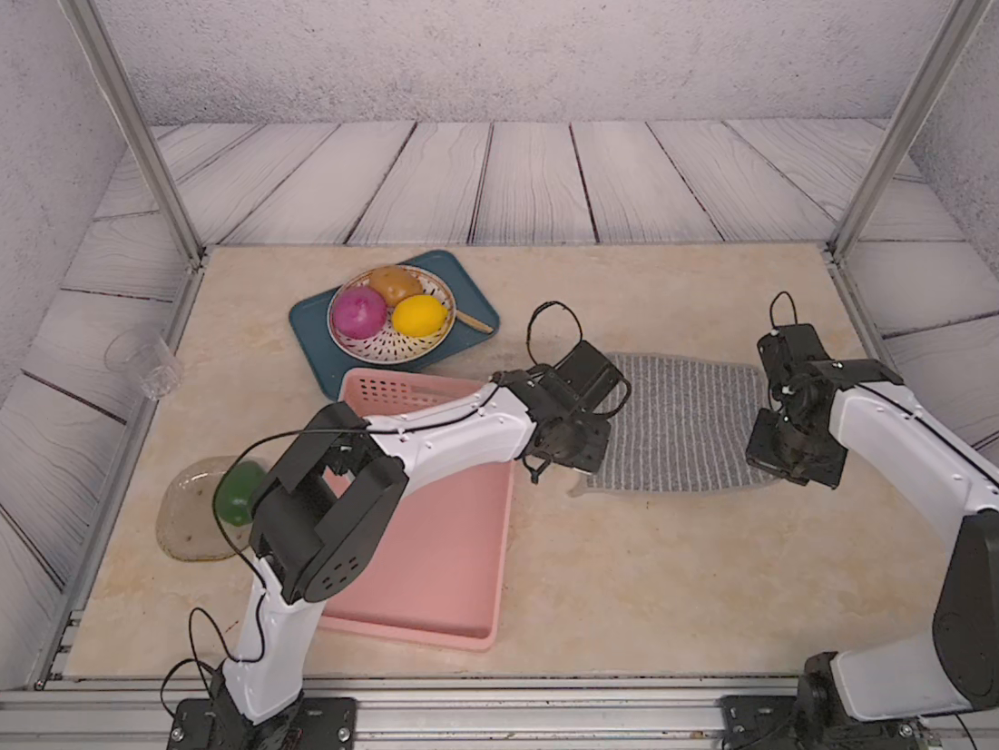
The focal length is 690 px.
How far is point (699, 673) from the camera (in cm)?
80.3
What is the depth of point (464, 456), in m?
0.597
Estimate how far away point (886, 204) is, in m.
1.153
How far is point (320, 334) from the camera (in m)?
1.088
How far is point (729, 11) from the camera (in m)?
0.949
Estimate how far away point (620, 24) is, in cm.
96.3
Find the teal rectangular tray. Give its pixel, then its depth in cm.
(466, 297), 115.4 cm
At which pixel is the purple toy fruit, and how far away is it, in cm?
(357, 311), 105.7 cm
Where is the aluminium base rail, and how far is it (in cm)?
(334, 730), 74.1 cm
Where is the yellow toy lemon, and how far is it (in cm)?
(416, 315), 108.3 cm
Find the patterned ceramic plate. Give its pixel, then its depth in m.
(387, 347), 1.084 m
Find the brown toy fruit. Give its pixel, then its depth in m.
(396, 284), 1.110 m
